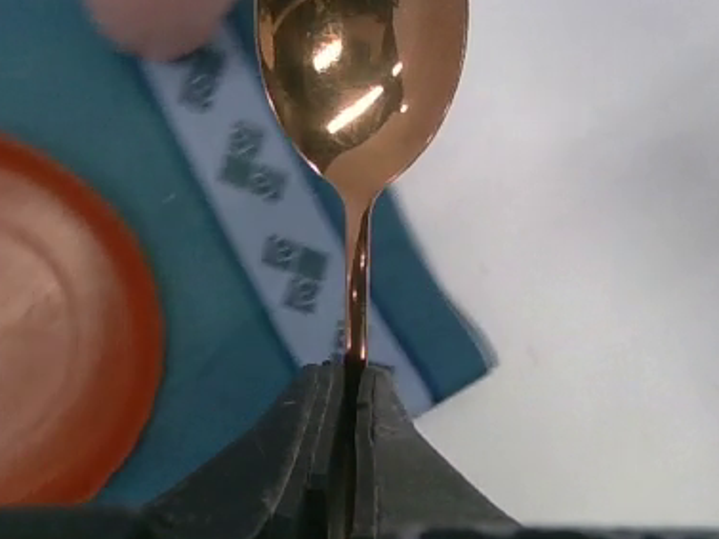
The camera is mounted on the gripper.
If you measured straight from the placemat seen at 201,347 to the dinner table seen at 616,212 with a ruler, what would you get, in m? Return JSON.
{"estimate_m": 0.238}

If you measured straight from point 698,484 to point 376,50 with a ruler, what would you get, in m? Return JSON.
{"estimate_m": 0.372}

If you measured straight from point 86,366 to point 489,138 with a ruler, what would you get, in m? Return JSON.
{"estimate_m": 0.228}

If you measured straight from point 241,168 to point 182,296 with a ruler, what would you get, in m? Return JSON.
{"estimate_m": 0.066}

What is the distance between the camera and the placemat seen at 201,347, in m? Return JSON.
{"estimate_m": 0.336}

